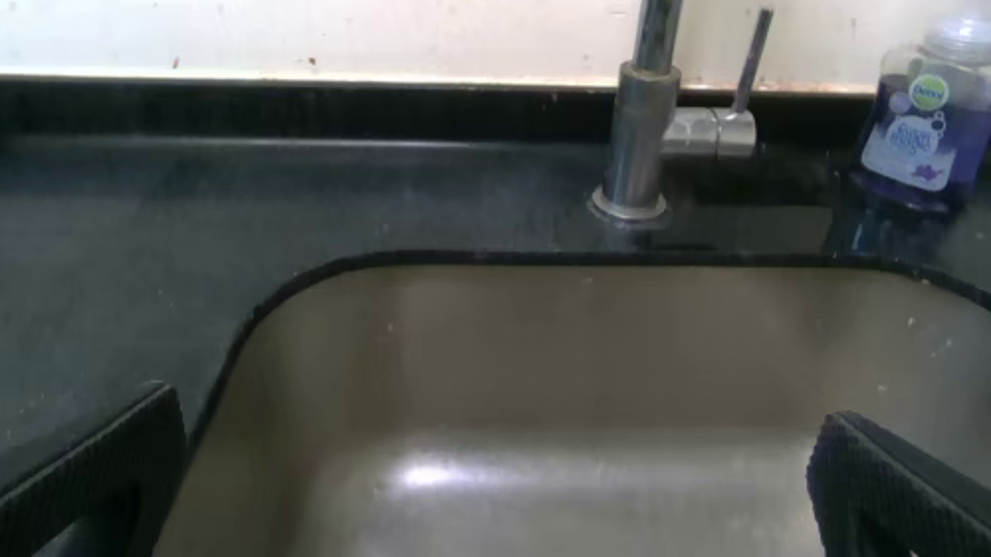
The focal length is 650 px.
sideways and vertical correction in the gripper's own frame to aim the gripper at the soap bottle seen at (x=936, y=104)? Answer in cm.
27.4 centimeters to the right, 6.2 centimeters down
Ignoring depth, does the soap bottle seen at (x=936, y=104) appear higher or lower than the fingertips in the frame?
higher
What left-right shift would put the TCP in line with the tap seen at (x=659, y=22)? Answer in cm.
8.5 centimeters to the right
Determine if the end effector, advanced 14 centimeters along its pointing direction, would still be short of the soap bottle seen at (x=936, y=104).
yes
